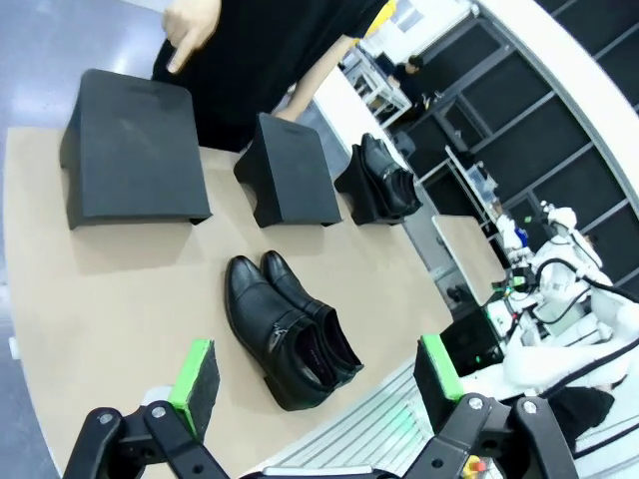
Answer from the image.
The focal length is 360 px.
If I'm looking through this camera, how far away is pixel (79, 359) in millimetres? Return JSON. -> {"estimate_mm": 352}
What's the depth of pixel (477, 314) in this frame in millimetres? Return JSON. -> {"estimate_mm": 1939}
Depth reading at pixel (79, 411) in millimetres? Return JSON. -> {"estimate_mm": 318}
Depth check: is pixel (392, 434) in front of pixel (569, 17) from the camera's point of view? Return JSON. -> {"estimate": true}
i need the depth for pixel (575, 178)
Give it in millimetres. Return JSON. -> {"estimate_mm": 3579}
Estimate how far from the lens pixel (315, 168) is. Give it in millimetres. Return JSON. -> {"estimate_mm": 834}
Now find how far pixel (79, 359) is from pixel (79, 411). Give it in millimetres. Return JSON. -> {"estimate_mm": 64}
What distance separates pixel (315, 168) from pixel (569, 17) in millimetres? Return JSON. -> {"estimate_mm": 4551}
